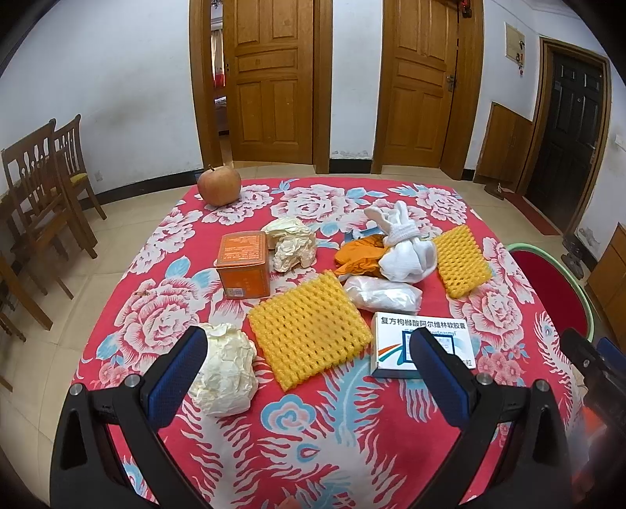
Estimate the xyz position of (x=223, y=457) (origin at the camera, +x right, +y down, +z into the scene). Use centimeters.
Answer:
(-6.0, 13.7, 11.6)

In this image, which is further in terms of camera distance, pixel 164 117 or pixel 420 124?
pixel 420 124

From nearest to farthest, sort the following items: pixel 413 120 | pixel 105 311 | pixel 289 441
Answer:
pixel 289 441, pixel 105 311, pixel 413 120

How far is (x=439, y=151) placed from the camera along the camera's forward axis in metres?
2.016

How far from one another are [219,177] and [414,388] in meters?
0.358

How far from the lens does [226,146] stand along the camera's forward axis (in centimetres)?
218.4

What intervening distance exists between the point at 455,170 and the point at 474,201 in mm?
471

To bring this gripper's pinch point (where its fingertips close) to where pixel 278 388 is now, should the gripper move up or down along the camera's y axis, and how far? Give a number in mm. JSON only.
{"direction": "down", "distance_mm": 62}

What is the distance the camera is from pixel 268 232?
0.247 m

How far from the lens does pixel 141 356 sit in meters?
0.168

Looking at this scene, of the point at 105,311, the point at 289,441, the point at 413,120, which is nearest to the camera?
the point at 289,441

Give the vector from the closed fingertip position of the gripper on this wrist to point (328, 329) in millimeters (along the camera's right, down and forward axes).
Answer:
(14, 19, 46)

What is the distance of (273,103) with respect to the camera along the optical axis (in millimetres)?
1668

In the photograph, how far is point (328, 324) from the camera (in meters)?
0.180

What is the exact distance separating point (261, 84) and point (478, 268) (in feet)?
6.751

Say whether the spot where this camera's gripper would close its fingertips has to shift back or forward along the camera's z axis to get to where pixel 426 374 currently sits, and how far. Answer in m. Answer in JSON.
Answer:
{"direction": "back", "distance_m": 0.046}

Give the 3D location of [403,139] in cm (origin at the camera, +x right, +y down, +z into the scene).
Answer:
(85.8, -109.8, 189.4)

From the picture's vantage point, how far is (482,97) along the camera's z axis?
53.53 inches

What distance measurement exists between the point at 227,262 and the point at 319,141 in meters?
1.715

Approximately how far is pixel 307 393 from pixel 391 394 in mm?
64

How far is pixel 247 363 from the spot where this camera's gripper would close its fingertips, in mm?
57

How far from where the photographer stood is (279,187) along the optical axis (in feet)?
1.362

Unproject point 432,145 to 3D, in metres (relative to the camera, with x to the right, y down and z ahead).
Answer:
(1.210, -1.117, 1.966)

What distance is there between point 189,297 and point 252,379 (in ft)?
0.412

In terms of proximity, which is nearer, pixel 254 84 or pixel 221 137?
pixel 254 84

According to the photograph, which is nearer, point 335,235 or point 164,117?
point 335,235

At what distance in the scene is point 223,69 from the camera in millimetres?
1497
